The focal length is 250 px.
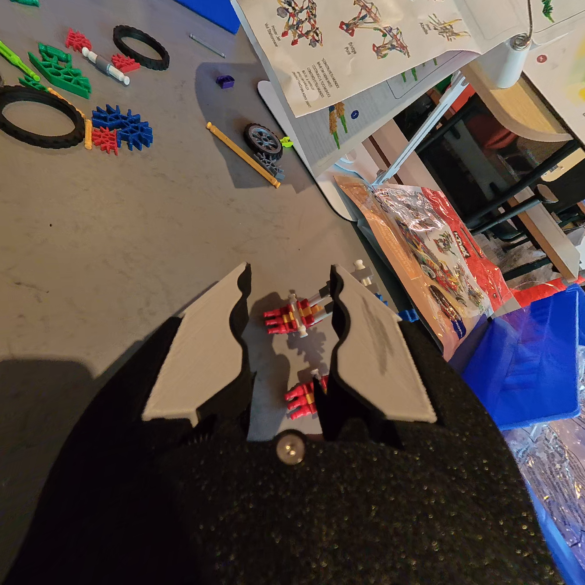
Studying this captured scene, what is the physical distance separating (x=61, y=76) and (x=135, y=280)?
162mm

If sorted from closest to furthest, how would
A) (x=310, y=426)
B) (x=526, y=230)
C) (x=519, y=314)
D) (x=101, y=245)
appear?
(x=101, y=245) < (x=310, y=426) < (x=519, y=314) < (x=526, y=230)

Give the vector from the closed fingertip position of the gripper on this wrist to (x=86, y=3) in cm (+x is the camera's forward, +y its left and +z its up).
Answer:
(7.1, 18.8, 24.8)

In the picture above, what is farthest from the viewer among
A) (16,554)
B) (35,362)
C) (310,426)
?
(310,426)

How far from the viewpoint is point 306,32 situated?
171mm

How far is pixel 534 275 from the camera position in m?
2.92

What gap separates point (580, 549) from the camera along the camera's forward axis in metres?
0.20

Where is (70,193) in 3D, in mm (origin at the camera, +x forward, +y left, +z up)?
(153, 138, 62)

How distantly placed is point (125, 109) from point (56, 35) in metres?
0.07

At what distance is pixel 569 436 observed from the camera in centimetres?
24.5

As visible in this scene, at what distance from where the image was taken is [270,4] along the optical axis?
176mm

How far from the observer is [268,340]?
7.08 inches

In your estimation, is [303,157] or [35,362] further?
[303,157]

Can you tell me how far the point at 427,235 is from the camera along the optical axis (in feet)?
1.24

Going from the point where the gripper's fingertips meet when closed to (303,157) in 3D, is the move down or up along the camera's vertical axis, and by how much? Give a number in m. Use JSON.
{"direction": "up", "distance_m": 0.149}

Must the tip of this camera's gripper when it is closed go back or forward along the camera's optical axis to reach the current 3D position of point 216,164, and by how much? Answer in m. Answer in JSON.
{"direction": "forward", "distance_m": 0.073}

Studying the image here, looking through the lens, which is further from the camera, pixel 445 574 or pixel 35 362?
pixel 35 362

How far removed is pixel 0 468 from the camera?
98mm

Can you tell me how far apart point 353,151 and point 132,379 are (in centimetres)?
39.0

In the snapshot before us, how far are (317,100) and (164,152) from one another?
0.13 metres

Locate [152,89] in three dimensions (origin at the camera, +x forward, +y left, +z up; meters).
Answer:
(0.223, 0.127, 0.184)

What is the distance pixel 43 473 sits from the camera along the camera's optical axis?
103 millimetres

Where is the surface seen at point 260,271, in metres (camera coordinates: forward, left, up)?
(0.202, 0.027, 0.017)

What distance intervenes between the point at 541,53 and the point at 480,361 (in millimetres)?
279

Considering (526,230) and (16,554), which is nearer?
(16,554)

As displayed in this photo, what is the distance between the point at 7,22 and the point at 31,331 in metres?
0.23

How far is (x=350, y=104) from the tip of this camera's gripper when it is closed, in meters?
0.17
